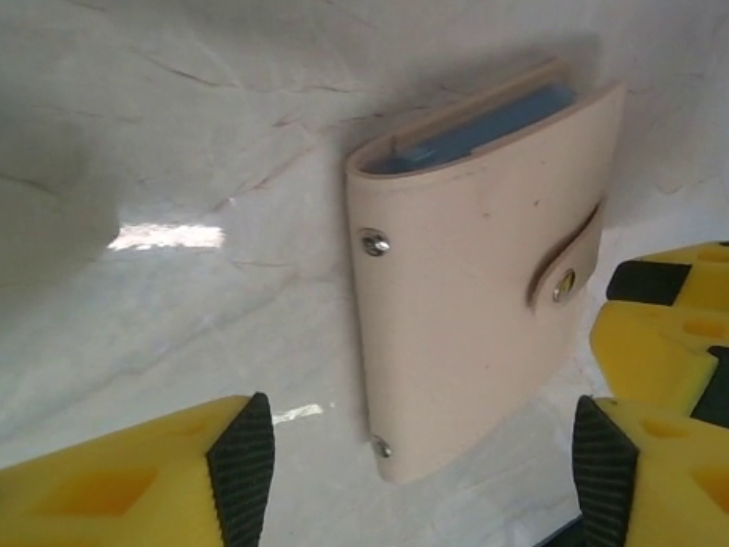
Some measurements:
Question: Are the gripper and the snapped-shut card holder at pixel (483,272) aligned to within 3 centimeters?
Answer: yep

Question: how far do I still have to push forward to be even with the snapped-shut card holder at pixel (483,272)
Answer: about 2.1 inches

